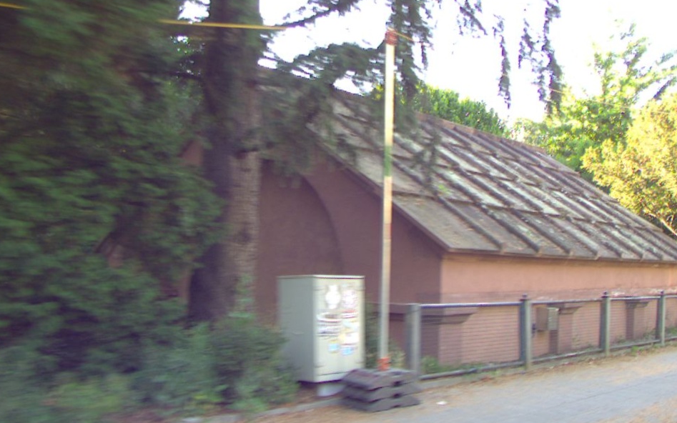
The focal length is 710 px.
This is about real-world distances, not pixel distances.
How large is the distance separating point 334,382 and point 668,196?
19203mm

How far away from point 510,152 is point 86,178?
1423cm

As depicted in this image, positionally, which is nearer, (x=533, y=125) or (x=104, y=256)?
(x=104, y=256)

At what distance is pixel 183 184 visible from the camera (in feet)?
21.0

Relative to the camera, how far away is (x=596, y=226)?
52.0 ft

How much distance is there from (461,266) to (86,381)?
6.13 metres

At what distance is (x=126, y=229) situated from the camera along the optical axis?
21.6 feet

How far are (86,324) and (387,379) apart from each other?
284 cm

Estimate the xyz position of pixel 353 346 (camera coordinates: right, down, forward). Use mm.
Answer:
(145, 1322, 7225)

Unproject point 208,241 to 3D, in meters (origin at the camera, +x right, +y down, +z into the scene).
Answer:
(-1.64, 0.37, 8.79)

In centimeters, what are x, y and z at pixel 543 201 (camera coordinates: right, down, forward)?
(415, -17, 1529)

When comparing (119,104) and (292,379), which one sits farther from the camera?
(292,379)

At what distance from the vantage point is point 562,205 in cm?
1563

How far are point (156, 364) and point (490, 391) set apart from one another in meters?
3.58

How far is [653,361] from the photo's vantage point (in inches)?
429

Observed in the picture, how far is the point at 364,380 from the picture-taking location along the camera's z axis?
662 centimetres

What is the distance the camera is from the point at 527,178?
1650cm

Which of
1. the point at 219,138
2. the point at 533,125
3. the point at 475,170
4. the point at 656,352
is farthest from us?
the point at 533,125

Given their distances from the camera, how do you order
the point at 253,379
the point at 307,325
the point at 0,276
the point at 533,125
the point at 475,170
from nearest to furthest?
the point at 0,276, the point at 253,379, the point at 307,325, the point at 475,170, the point at 533,125

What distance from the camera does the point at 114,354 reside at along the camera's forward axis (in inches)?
240

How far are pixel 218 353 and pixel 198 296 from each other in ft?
10.3

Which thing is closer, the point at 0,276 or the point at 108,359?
the point at 0,276

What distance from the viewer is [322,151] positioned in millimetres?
6786
